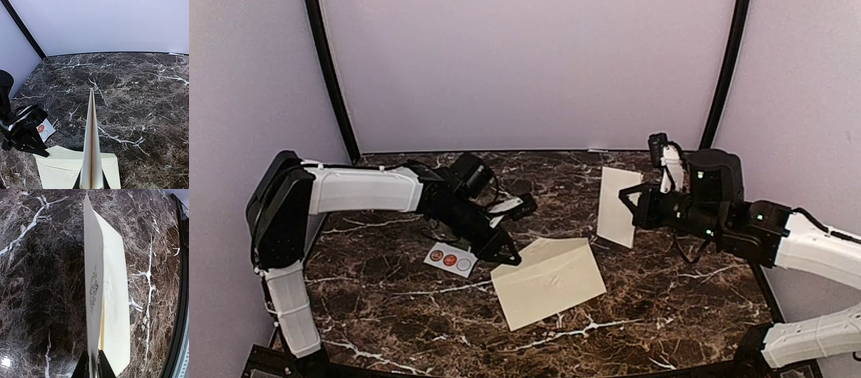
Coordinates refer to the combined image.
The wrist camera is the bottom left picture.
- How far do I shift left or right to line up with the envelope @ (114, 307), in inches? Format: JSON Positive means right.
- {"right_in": 1}
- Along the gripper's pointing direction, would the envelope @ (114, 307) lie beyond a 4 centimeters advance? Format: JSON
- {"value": true}
